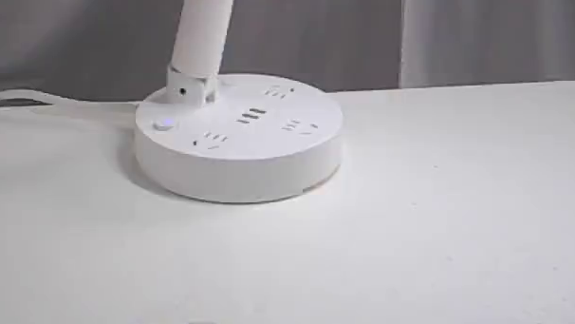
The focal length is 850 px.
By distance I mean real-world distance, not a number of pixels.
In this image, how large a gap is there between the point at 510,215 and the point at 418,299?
0.11m

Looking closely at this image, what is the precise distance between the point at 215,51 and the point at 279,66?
891mm

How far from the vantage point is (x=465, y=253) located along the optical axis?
1.680ft

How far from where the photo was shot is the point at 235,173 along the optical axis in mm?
540

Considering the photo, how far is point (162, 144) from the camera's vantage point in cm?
55.2

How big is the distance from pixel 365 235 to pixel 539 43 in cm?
109.8

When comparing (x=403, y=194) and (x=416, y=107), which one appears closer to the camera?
(x=403, y=194)

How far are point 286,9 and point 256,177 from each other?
93.7 cm

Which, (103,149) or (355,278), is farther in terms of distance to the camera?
(103,149)

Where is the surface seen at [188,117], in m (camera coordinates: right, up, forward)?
(-0.068, 0.031, 0.585)

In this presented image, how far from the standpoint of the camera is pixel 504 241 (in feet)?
1.72

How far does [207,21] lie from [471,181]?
0.670 feet

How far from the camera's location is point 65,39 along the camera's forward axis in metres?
1.42

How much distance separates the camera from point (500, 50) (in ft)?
5.01

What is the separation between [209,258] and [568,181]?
24.9 cm

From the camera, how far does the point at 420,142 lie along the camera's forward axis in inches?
25.17

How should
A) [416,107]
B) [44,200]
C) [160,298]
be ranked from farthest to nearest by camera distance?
1. [416,107]
2. [44,200]
3. [160,298]

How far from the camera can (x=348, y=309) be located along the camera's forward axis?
0.46m

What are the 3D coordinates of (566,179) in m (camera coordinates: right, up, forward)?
(0.180, -0.012, 0.595)

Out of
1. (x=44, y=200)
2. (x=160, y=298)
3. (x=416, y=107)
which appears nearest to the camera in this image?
(x=160, y=298)

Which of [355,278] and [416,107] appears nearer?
[355,278]

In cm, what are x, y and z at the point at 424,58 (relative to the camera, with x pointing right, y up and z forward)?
(22.9, 17.5, 151.2)

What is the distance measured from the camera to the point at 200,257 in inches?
19.58
